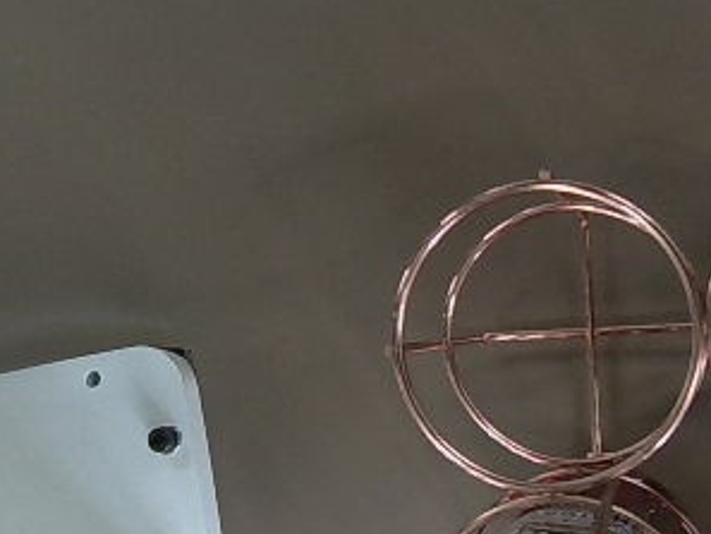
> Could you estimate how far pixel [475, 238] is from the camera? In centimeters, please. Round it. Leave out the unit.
43
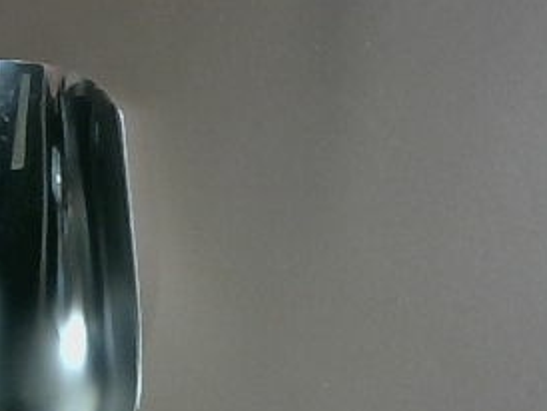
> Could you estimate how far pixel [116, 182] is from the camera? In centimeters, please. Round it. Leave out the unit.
28
